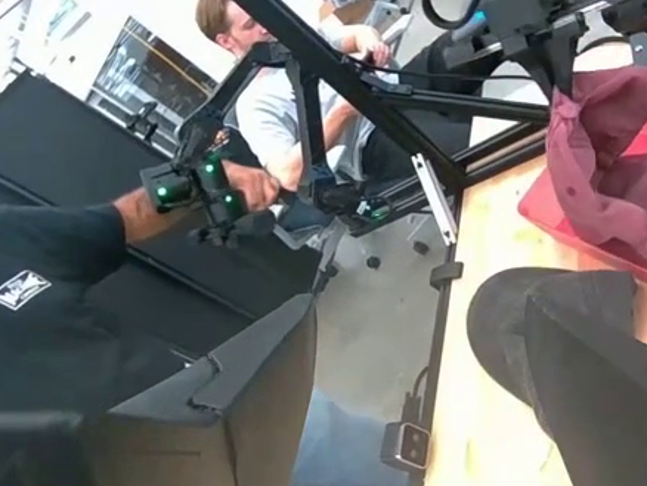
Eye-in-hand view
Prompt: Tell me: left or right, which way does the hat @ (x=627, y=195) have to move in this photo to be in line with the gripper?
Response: Left.

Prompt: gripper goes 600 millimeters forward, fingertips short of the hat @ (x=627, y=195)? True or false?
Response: False.

